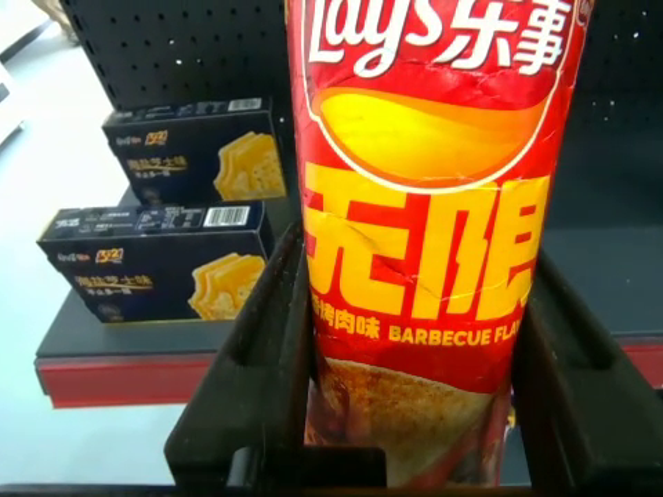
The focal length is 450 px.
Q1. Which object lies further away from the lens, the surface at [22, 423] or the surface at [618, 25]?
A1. the surface at [22, 423]

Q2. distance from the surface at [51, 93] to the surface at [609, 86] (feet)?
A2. 9.0ft

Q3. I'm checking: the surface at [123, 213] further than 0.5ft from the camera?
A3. yes

